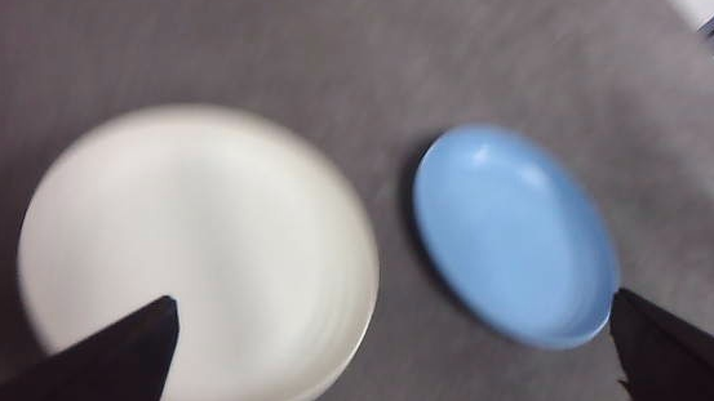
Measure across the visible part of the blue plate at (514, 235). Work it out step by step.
Real size ~ 20.0 cm
Edges: (428, 149), (603, 324)
Size in the image = sqrt((603 - 428)**2 + (324 - 149)**2) = 247 px
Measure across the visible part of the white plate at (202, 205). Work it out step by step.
Real size ~ 20.1 cm
Edges: (56, 161), (347, 363)
Size in the image = sqrt((347 - 56)**2 + (363 - 161)**2) = 354 px
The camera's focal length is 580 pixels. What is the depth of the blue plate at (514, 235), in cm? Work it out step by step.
Distance from the camera = focal length * real size / size in the image = 580 * 20.0 / 247 = 47.0 cm
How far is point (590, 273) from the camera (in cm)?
51.6
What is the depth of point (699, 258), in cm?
64.1
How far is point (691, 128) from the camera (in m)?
0.809
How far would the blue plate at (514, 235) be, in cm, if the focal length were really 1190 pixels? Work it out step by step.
Distance from the camera = focal length * real size / size in the image = 1190 * 20.0 / 247 = 96.4 cm
